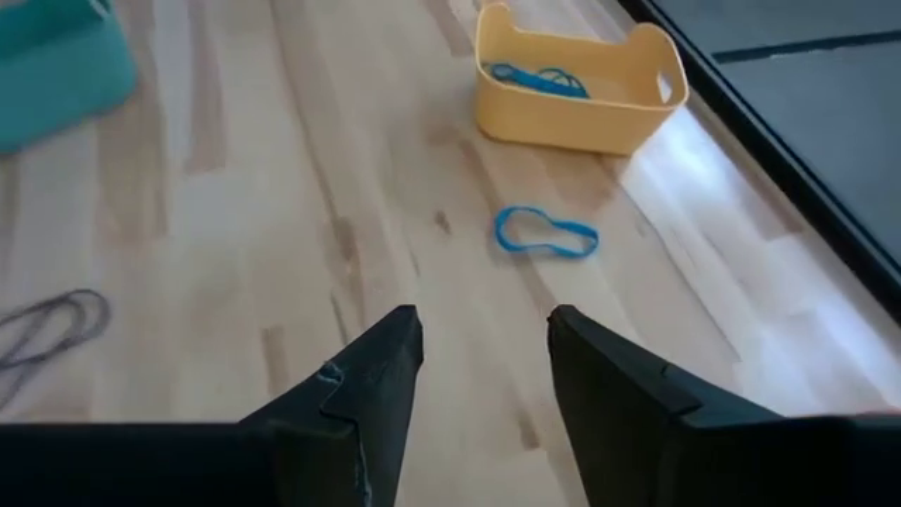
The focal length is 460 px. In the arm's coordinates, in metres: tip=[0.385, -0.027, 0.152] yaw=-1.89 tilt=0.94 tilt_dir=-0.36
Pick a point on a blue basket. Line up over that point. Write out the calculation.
Blue basket: pixel (66, 65)
Spot straight below the gripper: (449, 448)
Offset right in the image ≈ -0.253 m
Offset up in the image ≈ 0.215 m
Image right, in the arm's axes = (cos(yaw), sin(yaw)) = (cos(-1.89), sin(-1.89)) = (-0.314, -0.949)
Image up, in the arm's axes = (-sin(yaw), cos(yaw)) = (0.949, -0.314)
Move = offset right * image right + offset up * image up = -0.253 * (-0.314, -0.949) + 0.215 * (0.949, -0.314) = (0.283, 0.173) m
Goal = tip + move = (0.385, -0.027) + (0.283, 0.173) = (0.668, 0.146) m
Length of the move = sqrt(0.283^2 + 0.173^2) = 0.332 m
Lined up already (within 0.02 m)? 0.332 >= 0.02, so no
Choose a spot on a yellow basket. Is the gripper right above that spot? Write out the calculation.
Yellow basket: pixel (606, 124)
Spot straight below the gripper: (449, 448)
Offset right in the image ≈ 0.109 m
Offset up in the image ≈ 0.211 m
Image right, in the arm's axes = (cos(yaw), sin(yaw)) = (cos(-1.89), sin(-1.89)) = (-0.314, -0.949)
Image up, in the arm's axes = (-sin(yaw), cos(yaw)) = (0.949, -0.314)
Move = offset right * image right + offset up * image up = 0.109 * (-0.314, -0.949) + 0.211 * (0.949, -0.314) = (0.166, -0.170) m
Goal = tip + move = (0.385, -0.027) + (0.166, -0.170) = (0.551, -0.197) m
Length of the move = sqrt(0.166^2 + (-0.170)^2) = 0.238 m
Lined up (within 0.02 m)? 0.238 >= 0.02, so no
